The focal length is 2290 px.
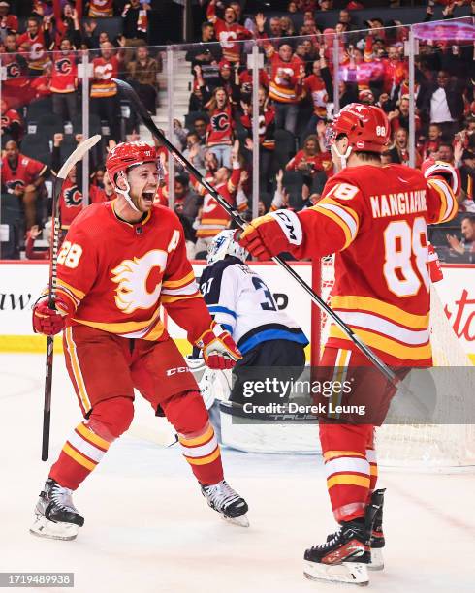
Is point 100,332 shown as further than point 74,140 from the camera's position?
No

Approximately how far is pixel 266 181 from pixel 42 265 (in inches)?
73.2

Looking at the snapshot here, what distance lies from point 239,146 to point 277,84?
53cm

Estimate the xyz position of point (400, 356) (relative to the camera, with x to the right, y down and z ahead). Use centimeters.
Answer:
(43, 16, 599)

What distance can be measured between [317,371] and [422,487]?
5.45 ft

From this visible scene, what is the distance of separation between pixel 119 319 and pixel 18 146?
31.6 feet

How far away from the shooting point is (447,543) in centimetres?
659

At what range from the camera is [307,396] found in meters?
9.30

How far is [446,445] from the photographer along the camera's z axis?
8758mm

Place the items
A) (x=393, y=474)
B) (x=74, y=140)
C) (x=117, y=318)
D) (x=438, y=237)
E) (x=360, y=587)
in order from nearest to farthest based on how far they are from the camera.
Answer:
1. (x=360, y=587)
2. (x=117, y=318)
3. (x=393, y=474)
4. (x=438, y=237)
5. (x=74, y=140)

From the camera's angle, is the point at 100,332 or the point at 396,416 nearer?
the point at 100,332

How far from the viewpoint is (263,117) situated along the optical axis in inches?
599

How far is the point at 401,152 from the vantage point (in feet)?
46.2

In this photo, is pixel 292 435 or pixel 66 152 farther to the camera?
pixel 66 152

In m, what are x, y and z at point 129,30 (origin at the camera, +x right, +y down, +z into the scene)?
(-1.00, -2.46, 21.17)

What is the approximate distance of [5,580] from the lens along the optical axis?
5.68 meters

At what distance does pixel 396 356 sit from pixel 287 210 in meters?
0.59

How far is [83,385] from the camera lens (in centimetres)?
675

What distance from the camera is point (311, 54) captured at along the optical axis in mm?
14914

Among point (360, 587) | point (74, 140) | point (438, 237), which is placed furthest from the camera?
point (74, 140)

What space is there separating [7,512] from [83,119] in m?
8.96

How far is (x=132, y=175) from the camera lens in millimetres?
6863

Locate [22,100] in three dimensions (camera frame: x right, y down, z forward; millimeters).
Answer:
(-1529, -1398, 16281)
